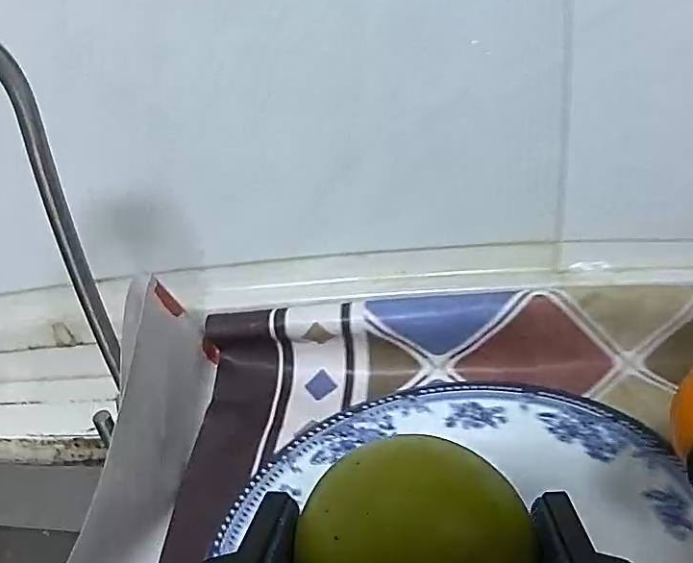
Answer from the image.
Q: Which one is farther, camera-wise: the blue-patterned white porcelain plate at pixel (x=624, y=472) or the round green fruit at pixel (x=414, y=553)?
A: The blue-patterned white porcelain plate
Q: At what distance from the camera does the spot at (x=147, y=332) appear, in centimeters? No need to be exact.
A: ~26 cm
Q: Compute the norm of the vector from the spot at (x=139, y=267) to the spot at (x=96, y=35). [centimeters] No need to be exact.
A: ~14 cm
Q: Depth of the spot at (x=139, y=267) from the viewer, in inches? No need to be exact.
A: ~13 in
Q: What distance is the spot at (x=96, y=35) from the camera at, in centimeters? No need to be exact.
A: ~27 cm
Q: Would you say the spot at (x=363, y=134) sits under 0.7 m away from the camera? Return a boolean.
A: True
